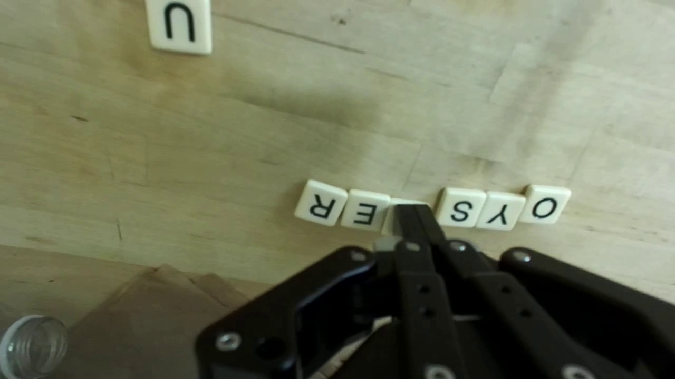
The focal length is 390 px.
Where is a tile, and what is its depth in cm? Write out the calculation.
Position in the image: (322, 201)
Endpoints: (300, 197), (342, 209)
Apparent span = √((342 − 300)² + (209 − 197)²) = 44 px
True span ≈ 1.9 cm
Distance from the camera = focal length × true span / apparent span = 390 × 1.9 / 44 = 16.8 cm
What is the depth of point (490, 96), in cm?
14.7
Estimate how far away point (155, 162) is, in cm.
15.5
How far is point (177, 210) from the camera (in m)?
0.168
